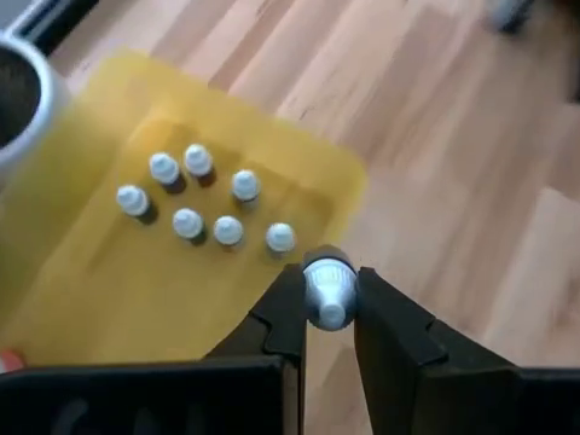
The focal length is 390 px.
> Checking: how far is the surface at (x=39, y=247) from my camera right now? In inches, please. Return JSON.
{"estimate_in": 10.9}
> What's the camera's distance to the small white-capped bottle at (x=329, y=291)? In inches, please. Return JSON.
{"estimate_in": 3.8}
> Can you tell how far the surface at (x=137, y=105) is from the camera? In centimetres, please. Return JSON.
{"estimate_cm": 30.0}
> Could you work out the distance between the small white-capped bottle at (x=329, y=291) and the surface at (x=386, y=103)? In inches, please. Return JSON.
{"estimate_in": 10.8}
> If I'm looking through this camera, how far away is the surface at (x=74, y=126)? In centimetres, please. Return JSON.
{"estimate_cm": 25.5}
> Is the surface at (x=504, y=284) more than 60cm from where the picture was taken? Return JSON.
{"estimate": false}
